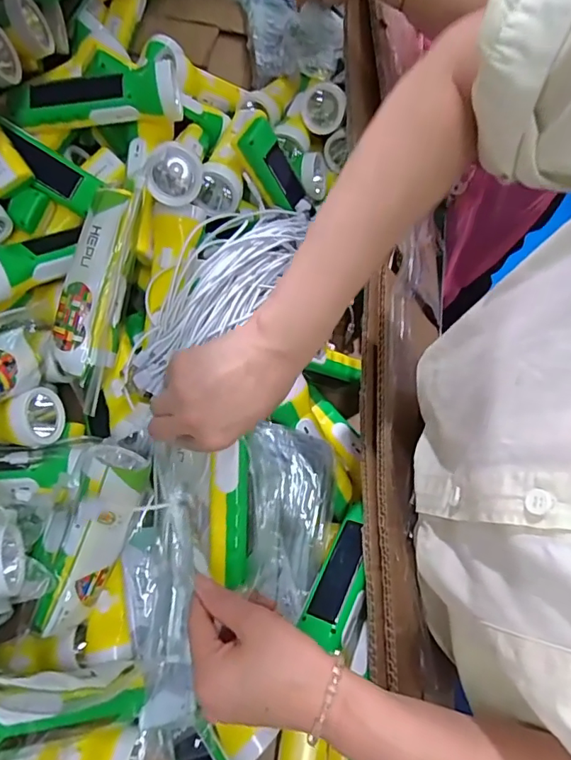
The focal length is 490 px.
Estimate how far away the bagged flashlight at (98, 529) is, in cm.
42.4
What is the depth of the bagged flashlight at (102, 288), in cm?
45.4
